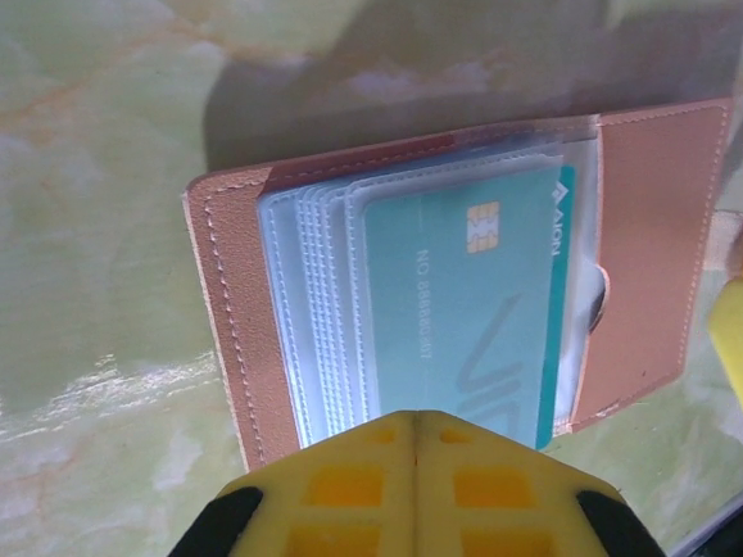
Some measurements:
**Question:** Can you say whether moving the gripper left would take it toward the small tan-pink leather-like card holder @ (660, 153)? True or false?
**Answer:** false

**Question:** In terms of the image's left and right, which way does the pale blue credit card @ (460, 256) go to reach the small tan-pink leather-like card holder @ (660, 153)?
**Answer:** right

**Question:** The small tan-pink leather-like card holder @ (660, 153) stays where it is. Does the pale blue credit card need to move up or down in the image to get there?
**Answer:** up

